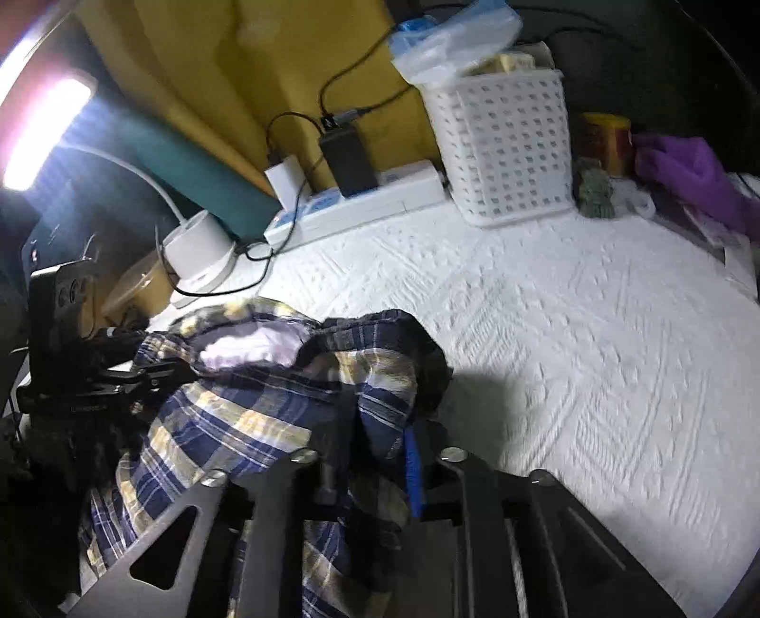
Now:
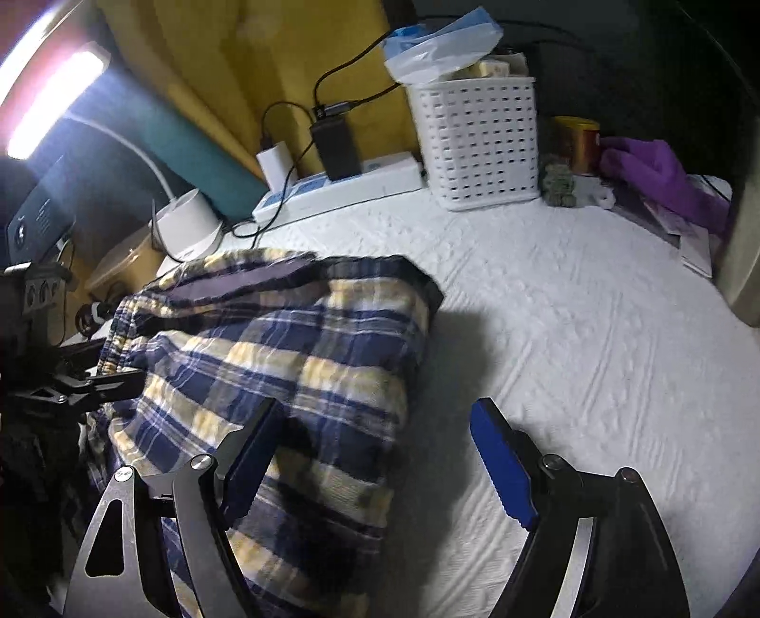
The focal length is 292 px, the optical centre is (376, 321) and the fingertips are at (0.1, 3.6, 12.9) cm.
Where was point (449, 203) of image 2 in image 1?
[477, 219]
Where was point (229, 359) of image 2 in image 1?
[237, 426]
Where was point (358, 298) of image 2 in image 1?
[363, 371]
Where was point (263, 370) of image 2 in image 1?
[273, 443]
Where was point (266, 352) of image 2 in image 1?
[281, 426]
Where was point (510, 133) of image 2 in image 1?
[540, 135]
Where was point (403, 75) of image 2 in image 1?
[414, 74]
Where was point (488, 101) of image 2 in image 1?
[513, 99]
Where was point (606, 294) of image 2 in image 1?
[655, 324]
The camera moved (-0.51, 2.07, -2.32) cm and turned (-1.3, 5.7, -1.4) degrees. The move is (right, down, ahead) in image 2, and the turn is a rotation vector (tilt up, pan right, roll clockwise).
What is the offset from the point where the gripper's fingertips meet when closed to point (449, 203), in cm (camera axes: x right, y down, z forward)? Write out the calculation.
Match in image 1: (477, 219)
Lens distortion: too large to triangulate
Depth ≈ 23.3 cm
Right of the camera ≈ 6.4 cm
Down from the camera ≈ -10.3 cm
Offset = (right, down, depth) − fingertips = (6.4, -10.3, 23.3) − (0.1, 3.6, 12.9) = (6.3, -13.9, 10.4) cm
Between the fingers? no
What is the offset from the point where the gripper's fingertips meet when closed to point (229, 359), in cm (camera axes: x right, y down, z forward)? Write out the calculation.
Match in image 1: (237, 426)
Lens distortion: too large to triangulate
Depth ≈ 13.9 cm
Right of the camera ≈ -7.8 cm
Down from the camera ≈ 2.0 cm
Offset = (right, down, depth) − fingertips = (-7.8, 2.0, 13.9) − (0.1, 3.6, 12.9) = (-7.9, -1.6, 1.0) cm
Between the fingers? no
